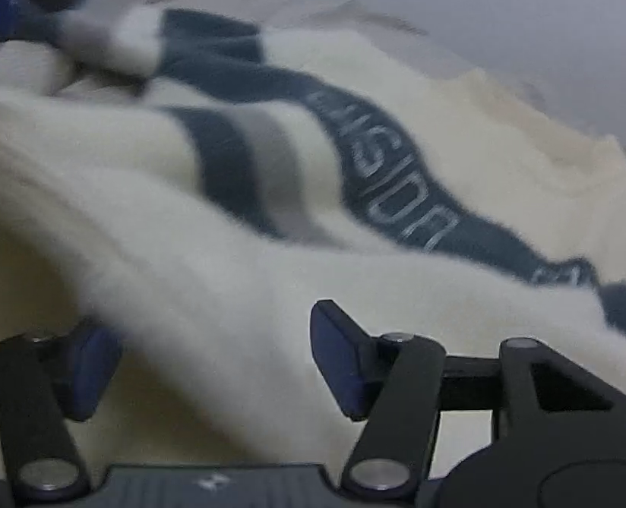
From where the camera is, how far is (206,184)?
0.228m

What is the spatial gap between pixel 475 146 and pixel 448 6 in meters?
0.804

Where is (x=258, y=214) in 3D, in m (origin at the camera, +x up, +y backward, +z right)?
(0.017, -0.250, -0.024)

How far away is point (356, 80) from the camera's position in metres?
0.414

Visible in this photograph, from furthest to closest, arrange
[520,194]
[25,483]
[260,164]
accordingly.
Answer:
[520,194], [260,164], [25,483]

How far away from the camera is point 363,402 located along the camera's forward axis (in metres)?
0.102

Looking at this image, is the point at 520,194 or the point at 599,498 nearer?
the point at 599,498

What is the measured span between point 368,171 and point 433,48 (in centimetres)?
42.2

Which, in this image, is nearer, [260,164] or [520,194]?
[260,164]

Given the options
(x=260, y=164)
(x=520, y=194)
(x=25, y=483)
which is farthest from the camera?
(x=520, y=194)

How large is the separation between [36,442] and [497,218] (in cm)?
33.4

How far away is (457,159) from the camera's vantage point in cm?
39.8

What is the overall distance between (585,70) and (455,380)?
1069 mm

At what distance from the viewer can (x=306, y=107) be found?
0.964 ft

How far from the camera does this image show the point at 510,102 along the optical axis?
0.501 meters

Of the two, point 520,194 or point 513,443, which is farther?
point 520,194

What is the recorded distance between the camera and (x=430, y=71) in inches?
22.74

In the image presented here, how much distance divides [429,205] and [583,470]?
0.279 metres

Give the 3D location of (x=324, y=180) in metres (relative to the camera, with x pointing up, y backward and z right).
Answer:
(0.035, -0.273, 0.005)

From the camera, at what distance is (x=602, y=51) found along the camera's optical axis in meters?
0.936

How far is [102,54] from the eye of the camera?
1.010ft

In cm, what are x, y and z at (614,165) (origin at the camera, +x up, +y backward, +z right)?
(6.9, -44.4, 26.5)

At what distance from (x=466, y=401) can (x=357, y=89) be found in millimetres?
344
